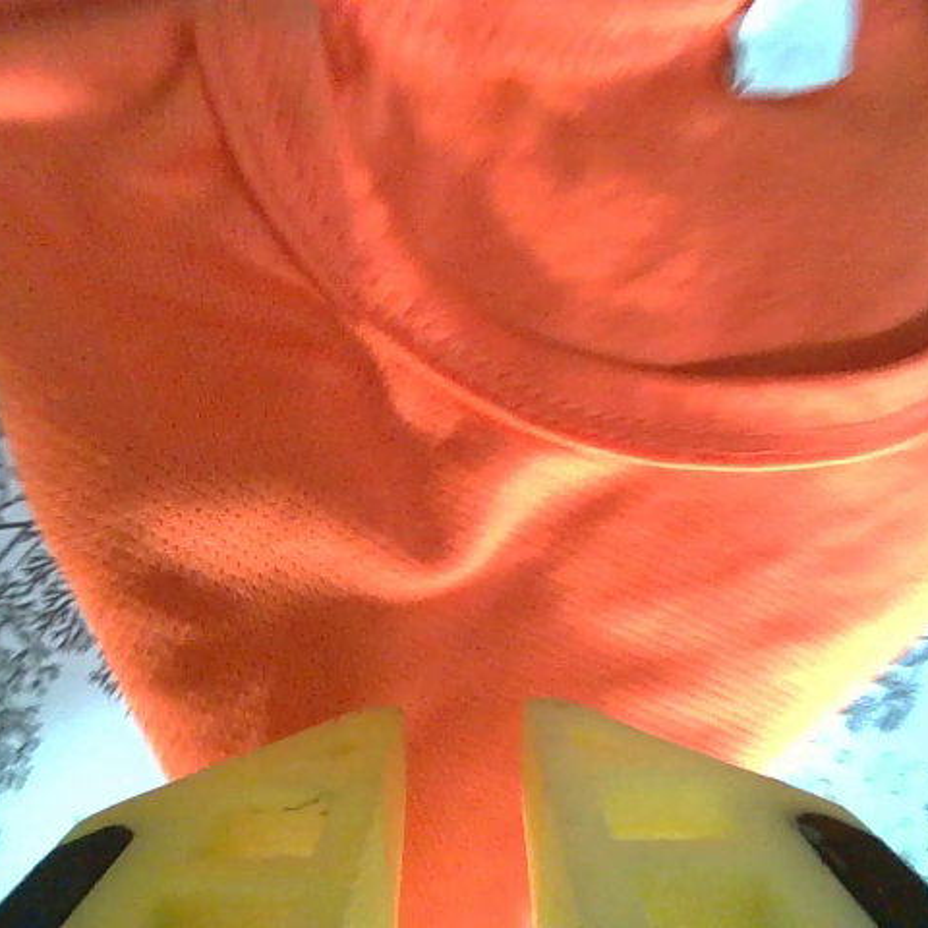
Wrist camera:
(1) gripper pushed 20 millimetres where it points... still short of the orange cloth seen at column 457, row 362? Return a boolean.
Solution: true
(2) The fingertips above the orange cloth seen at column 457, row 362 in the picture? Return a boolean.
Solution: false
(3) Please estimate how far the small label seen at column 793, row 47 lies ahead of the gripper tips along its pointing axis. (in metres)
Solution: 0.076
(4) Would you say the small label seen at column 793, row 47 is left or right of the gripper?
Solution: right
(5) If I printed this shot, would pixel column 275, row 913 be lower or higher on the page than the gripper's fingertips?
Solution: lower
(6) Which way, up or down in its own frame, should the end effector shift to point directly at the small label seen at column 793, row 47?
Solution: up
